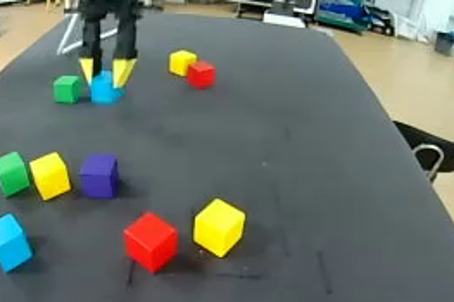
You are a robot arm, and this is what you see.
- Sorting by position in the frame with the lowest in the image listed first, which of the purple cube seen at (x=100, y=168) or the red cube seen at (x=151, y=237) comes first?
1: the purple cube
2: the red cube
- 2
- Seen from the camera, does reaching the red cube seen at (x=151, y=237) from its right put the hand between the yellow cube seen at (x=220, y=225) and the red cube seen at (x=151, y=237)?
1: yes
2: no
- 1
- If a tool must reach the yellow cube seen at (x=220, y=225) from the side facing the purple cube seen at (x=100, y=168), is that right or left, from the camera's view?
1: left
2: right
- 1
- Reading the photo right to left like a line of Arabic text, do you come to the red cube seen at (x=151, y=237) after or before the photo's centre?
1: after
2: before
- 1
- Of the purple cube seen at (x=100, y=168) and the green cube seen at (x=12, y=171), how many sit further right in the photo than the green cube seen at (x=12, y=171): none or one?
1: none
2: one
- 2
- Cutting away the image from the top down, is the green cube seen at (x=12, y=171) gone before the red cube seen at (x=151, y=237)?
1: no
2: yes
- 2
